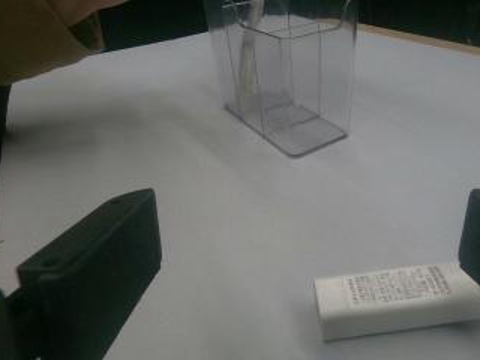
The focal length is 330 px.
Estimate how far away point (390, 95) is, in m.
0.326
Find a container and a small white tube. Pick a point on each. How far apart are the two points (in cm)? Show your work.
Container: pixel (284, 41), depth ≈ 19.6 cm
Small white tube: pixel (425, 296), depth ≈ 12.7 cm
Gap in the image plane ≈ 14.0 cm
Depth gap = 19.6 − 12.7 = 6.9 cm
Total distance = √(gap in the image plane² + depth gap²) = √(14.0² + 6.9²) = 15.6 cm
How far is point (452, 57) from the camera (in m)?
0.399
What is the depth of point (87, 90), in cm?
39.1
